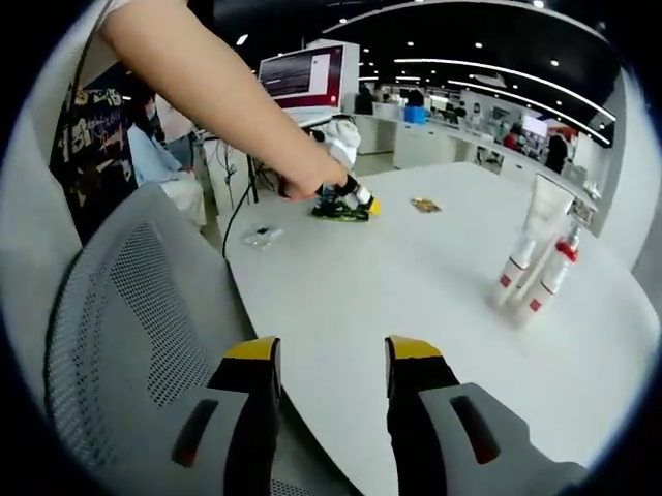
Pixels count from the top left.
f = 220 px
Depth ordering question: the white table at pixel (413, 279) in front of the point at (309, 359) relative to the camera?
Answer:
No
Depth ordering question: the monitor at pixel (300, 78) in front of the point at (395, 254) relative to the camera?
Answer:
No
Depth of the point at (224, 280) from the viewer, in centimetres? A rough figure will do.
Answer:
29 centimetres.
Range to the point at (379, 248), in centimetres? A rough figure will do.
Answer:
36 centimetres or so.
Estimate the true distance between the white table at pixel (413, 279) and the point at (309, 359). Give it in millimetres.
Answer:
They're about 184 millimetres apart.
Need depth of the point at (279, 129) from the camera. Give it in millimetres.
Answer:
208 millimetres from the camera.
